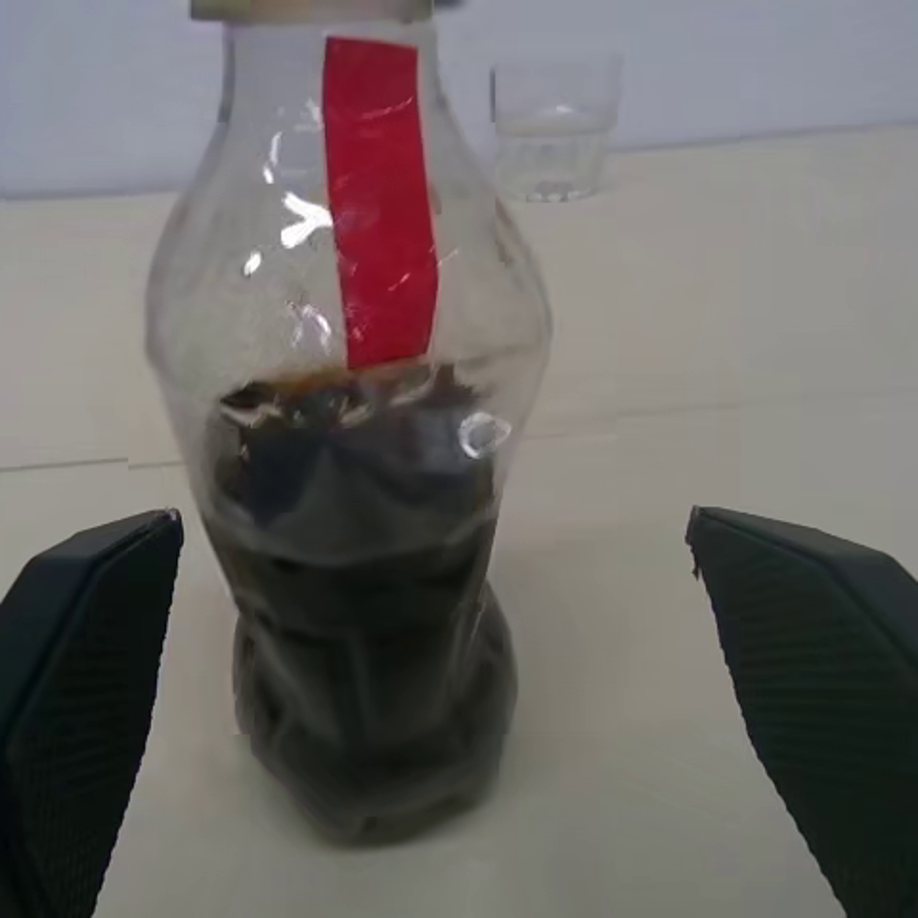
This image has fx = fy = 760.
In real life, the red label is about 3.5cm long.
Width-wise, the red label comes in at 1.1cm.
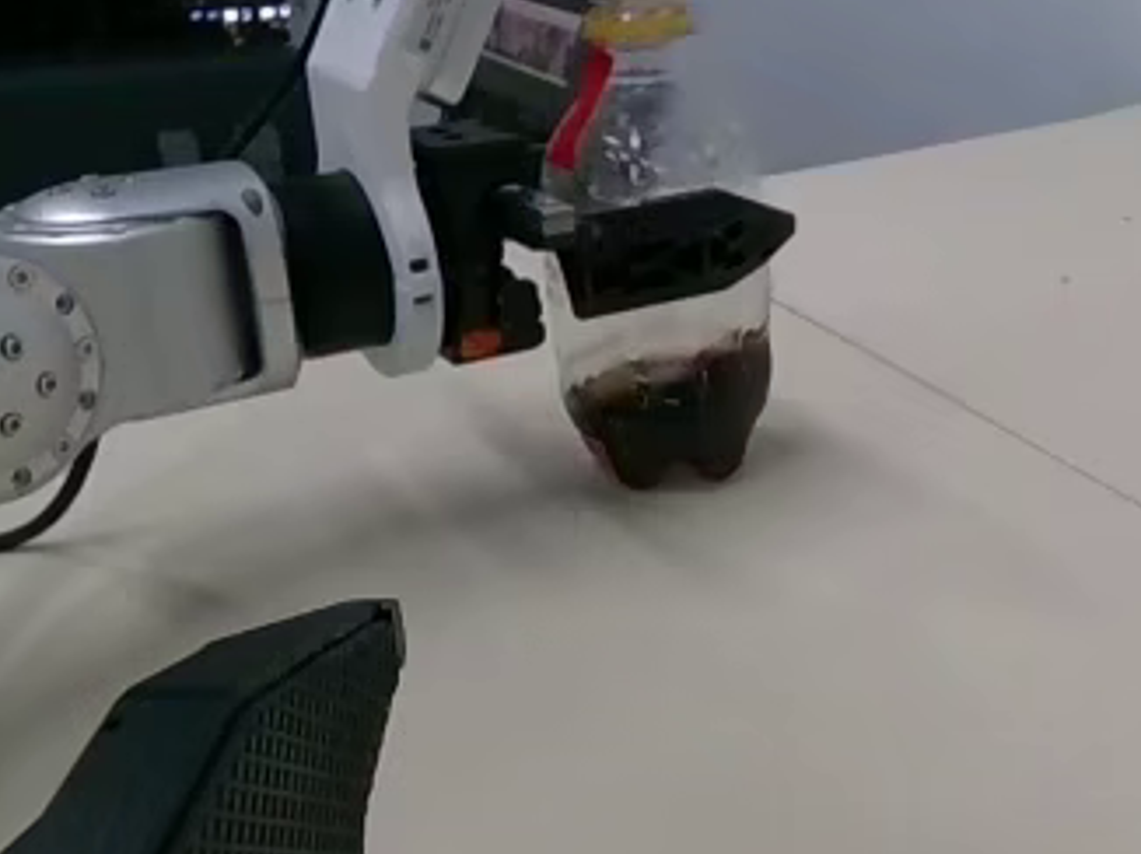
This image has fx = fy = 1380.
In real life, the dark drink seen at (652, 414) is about 5.3cm long.
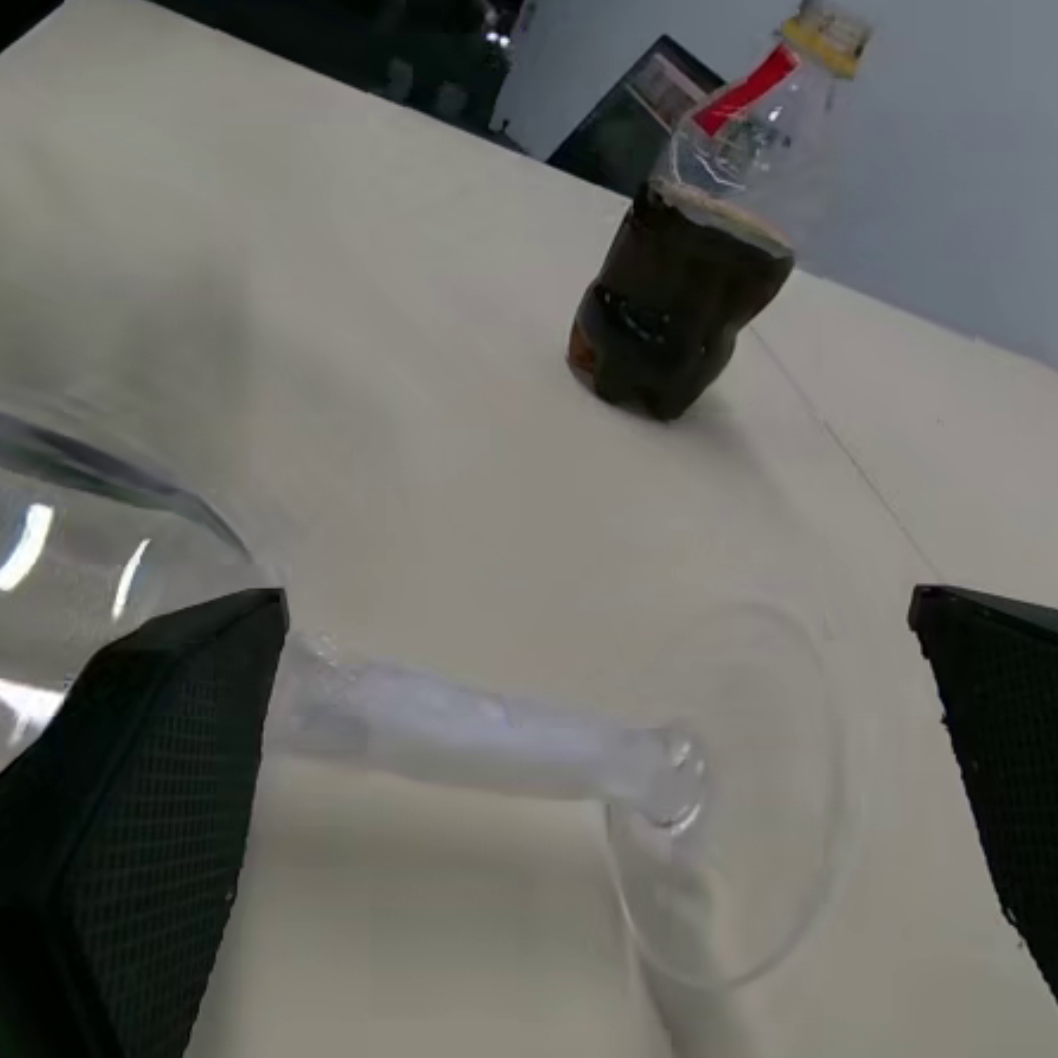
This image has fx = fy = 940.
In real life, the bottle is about 14.6cm long.
